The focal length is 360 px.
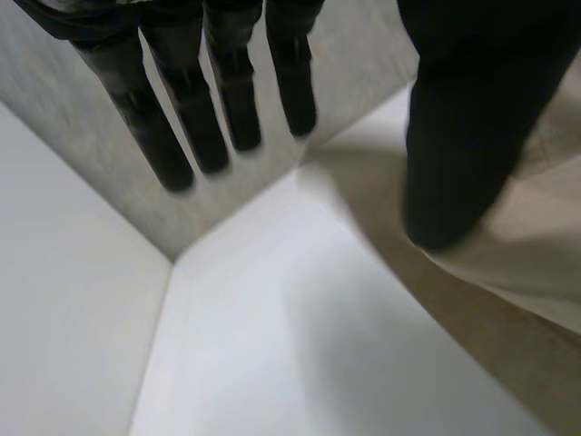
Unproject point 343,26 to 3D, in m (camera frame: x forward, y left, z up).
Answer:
(0.590, -0.087, 0.324)

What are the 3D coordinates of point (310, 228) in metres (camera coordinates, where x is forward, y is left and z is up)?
(0.501, -0.027, -0.010)

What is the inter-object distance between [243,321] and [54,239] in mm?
279

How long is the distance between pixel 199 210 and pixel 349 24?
1.381 feet

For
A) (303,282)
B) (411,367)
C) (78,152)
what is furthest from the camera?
(78,152)

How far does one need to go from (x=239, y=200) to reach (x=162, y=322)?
262 mm

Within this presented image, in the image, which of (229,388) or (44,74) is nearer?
(229,388)

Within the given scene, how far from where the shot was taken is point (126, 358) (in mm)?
450

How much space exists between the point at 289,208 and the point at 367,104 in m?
0.25

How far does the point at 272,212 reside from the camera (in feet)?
1.97

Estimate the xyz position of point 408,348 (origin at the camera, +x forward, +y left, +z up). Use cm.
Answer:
(29.4, -9.7, -10.6)

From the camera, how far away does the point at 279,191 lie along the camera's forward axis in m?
0.64

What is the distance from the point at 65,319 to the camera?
1.344ft

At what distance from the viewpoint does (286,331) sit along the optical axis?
390mm

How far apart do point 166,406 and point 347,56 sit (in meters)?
0.58

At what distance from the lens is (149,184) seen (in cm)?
64.8

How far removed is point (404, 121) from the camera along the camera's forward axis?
55.3 centimetres

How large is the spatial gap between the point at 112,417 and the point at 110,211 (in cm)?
36.1

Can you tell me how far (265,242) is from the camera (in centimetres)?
54.5

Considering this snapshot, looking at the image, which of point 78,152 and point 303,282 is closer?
point 303,282

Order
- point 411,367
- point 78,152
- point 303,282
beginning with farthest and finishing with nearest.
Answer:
point 78,152
point 303,282
point 411,367

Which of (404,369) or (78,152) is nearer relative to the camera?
(404,369)

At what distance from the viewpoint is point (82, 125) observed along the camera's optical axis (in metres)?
0.59
